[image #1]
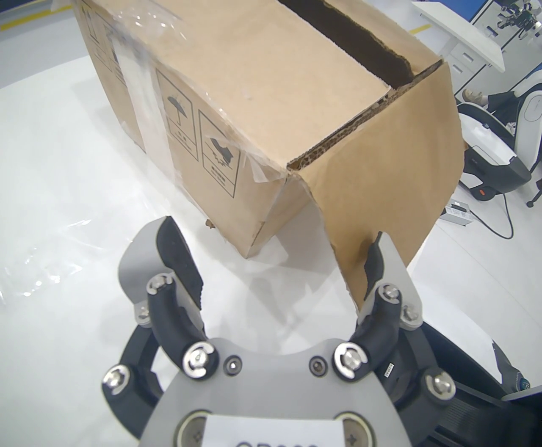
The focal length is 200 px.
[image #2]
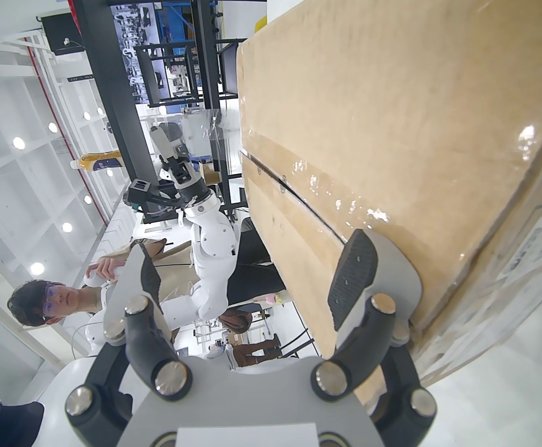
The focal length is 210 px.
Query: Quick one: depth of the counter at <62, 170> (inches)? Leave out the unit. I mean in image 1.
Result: 8.5
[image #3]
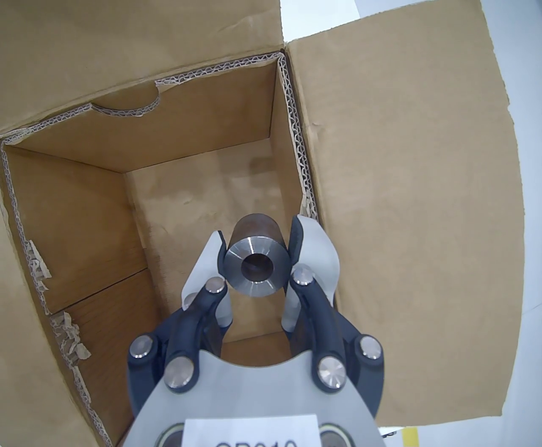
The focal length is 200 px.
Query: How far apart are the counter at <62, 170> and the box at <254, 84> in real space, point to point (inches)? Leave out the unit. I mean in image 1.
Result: 10.1
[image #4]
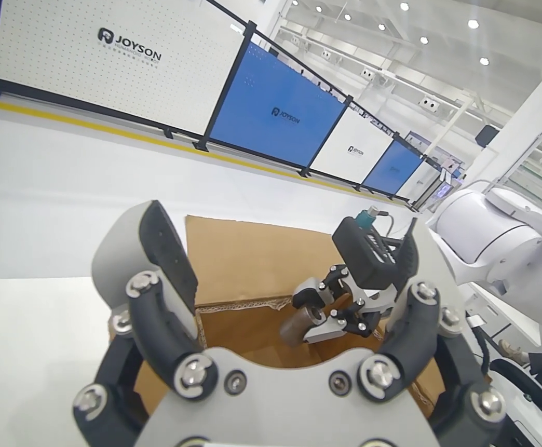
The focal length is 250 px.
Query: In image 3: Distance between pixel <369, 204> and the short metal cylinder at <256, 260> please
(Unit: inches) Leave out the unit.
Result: 3.2
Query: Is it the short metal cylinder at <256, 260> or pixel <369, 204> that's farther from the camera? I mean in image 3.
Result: pixel <369, 204>
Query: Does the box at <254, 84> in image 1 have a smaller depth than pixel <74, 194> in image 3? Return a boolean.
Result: true
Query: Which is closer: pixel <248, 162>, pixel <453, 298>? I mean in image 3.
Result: pixel <453, 298>
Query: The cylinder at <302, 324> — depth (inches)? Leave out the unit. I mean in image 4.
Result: 12.2
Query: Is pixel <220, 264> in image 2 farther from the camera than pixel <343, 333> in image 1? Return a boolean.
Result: true
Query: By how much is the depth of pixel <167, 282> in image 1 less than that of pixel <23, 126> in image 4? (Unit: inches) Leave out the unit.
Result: 53.4
